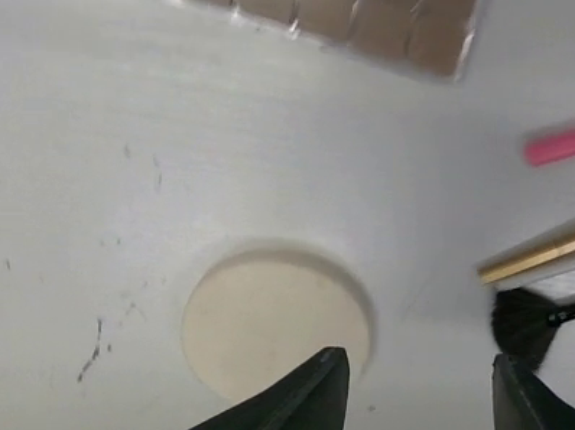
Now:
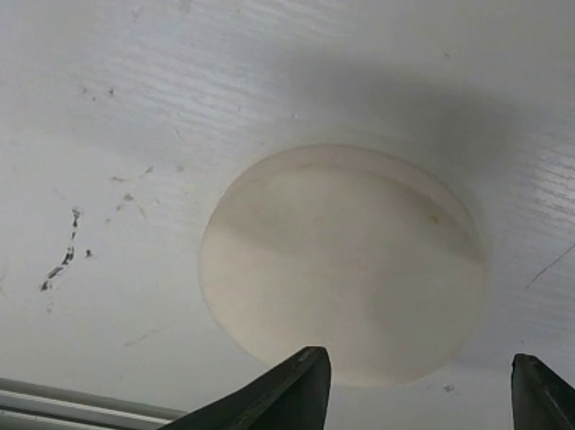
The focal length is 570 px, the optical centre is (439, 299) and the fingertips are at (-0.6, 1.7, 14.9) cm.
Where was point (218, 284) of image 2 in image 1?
[196, 351]
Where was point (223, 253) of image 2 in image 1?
[196, 329]
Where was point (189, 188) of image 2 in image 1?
[171, 292]
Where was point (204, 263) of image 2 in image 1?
[185, 338]
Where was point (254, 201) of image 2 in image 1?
[211, 292]
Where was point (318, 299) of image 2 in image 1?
[261, 351]
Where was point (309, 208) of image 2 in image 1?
[246, 290]
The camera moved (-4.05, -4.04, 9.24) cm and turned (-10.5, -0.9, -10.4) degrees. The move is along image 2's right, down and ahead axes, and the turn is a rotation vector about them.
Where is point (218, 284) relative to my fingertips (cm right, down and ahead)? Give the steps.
In image 1: (196, 351)
Lens distortion: small
Without the rotation = (196, 351) rotated by (10.5, 0.9, 10.4) degrees = (209, 203)
Shift in y = 203 - 284 = -81 px
Pixels from centre = 203 - 299 = -96 px
Depth = (focal length * move down - pixels from centre * move ahead) / shift = (570 * (-4.04) - (-96) * 9.24) / (-81) = (-2302.8 - (-887.04)) / (-81) = -1415.76 / (-81) = 17.5 cm
Right of the camera = (x - centre x) * depth / focal length = (218 - 439) * 17.5 / 570 = -6.8 cm
Down from the camera = (y - centre y) * depth / focal length = (284 - 299) * 17.5 / 570 = -0.5 cm
Offset = (right, down, depth) - fingertips = (-6.8, -0.5, 17.5) - (-0.6, 1.7, 14.9) = (-6.2, -2.2, 2.6) cm
Between the fingers? no
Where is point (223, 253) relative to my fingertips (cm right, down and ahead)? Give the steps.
In image 1: (196, 329)
Lens distortion: small
Without the rotation = (196, 329) rotated by (10.5, 0.9, 10.4) degrees = (211, 181)
Shift in y = 181 - 253 = -72 px
Pixels from centre = 181 - 299 = -118 px
Depth = (focal length * move down - pixels from centre * move ahead) / shift = (570 * (-4.04) - (-118) * 9.24) / (-72) = (-2302.8 - (-1090.32)) / (-72) = -1212.48 / (-72) = 16.8 cm
Right of the camera = (x - centre x) * depth / focal length = (223 - 439) * 16.8 / 570 = -6.4 cm
Down from the camera = (y - centre y) * depth / focal length = (253 - 299) * 16.8 / 570 = -1.4 cm
Offset = (right, down, depth) - fingertips = (-6.4, -1.4, 16.8) - (-0.6, 1.7, 14.9) = (-5.8, -3.1, 1.9) cm
Between the fingers? no
